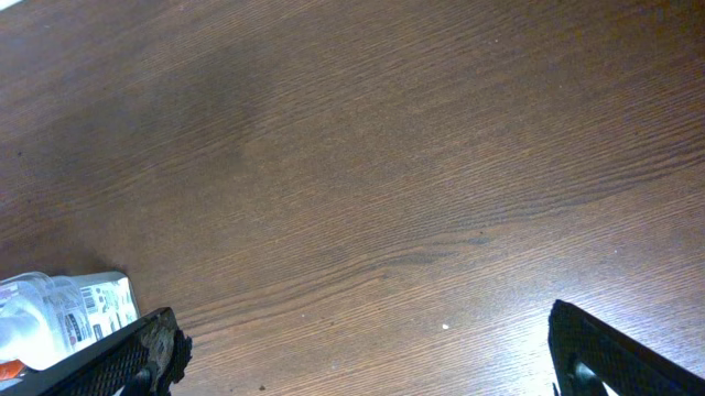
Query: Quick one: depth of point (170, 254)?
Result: Around 356 mm.
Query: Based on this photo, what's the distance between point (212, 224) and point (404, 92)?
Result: It comes to 228 mm.
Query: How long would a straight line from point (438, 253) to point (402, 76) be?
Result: It comes to 171 mm.
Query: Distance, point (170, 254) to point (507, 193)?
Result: That's roughly 330 mm.
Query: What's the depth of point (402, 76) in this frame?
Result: The camera is 341 mm from point (402, 76).
